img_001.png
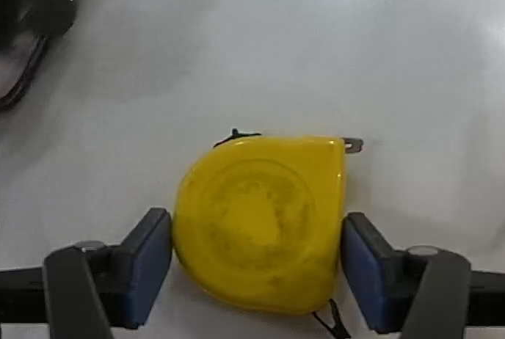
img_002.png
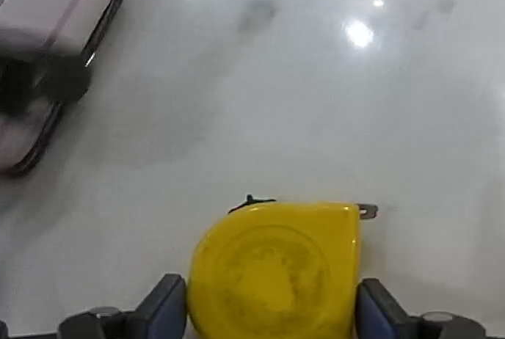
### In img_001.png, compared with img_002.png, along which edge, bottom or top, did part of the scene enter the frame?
bottom

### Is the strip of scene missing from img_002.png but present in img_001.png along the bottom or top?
bottom

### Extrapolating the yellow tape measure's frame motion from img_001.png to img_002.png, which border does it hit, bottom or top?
bottom

